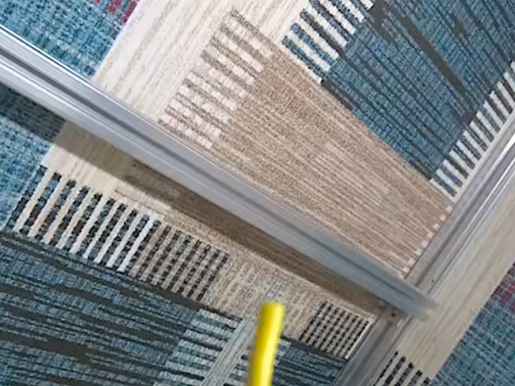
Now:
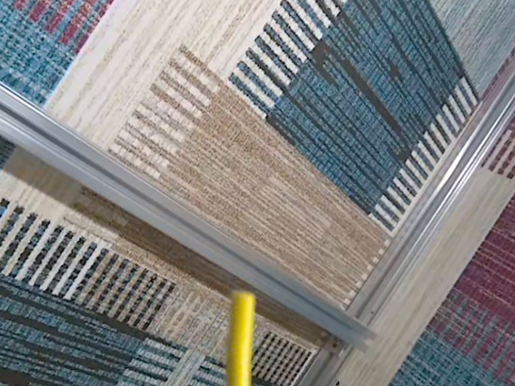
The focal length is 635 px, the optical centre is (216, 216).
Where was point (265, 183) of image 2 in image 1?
[321, 149]
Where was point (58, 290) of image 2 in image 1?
[112, 262]
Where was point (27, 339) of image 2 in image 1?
[83, 311]
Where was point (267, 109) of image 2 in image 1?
[323, 73]
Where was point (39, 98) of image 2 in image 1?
[87, 70]
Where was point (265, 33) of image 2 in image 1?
out of view
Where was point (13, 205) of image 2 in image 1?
[65, 179]
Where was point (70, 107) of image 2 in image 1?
[119, 78]
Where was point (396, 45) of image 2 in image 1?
out of view
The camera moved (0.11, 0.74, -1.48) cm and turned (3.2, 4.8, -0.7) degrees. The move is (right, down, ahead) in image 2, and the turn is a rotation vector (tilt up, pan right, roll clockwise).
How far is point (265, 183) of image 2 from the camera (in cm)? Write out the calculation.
In image 1: (321, 149)
Lens distortion: small
Corrected for the turn = (321, 149) rotated by (-3.2, -4.8, 0.7) degrees = (267, 186)
Shift in y = 186 − 183 = 3 px, too small to triangulate
Depth by eye ≈ 70.9 cm
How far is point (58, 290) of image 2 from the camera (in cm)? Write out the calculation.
In image 1: (112, 262)
Lens distortion: small
Corrected for the turn = (112, 262) rotated by (-3.2, -4.8, 0.7) degrees = (55, 297)
Shift in y = 297 − 290 = 7 px, too small to triangulate
Depth by eye ≈ 61.8 cm
